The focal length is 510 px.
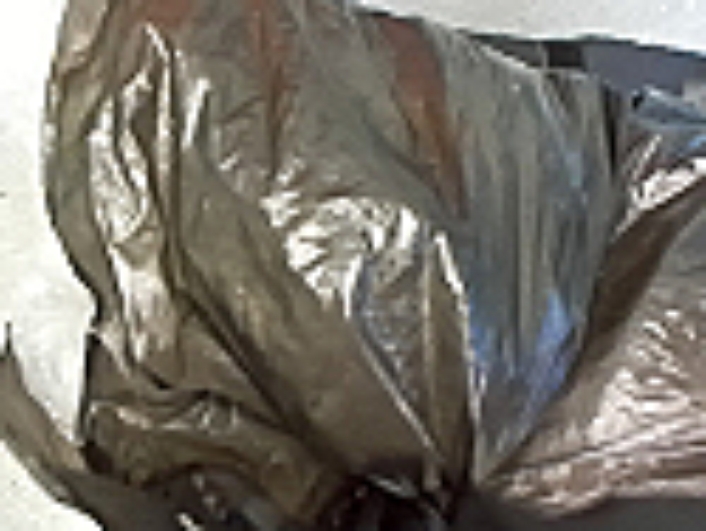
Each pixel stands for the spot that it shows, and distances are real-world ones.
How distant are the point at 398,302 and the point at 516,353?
3.1 cm

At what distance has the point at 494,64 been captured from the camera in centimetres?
14.9

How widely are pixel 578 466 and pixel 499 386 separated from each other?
2.8cm

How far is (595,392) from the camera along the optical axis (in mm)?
129

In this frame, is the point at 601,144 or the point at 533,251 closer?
the point at 533,251

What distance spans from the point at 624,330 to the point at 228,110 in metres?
0.116

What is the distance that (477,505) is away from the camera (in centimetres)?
11.9

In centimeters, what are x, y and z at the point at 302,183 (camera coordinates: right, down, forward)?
(-1.3, -2.0, 12.5)

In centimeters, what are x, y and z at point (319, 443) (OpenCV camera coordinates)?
(-0.9, 4.4, 12.7)

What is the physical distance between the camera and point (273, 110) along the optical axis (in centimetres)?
13.3

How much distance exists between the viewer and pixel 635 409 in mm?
127

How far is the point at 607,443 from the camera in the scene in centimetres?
12.6

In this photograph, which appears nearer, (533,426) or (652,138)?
(533,426)

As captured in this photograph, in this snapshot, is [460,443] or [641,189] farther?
[641,189]

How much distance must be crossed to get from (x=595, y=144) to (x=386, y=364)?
3.50 inches

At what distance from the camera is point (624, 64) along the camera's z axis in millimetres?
532

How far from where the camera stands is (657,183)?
0.492ft

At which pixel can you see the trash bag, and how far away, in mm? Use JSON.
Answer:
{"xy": [273, 211], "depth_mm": 126}
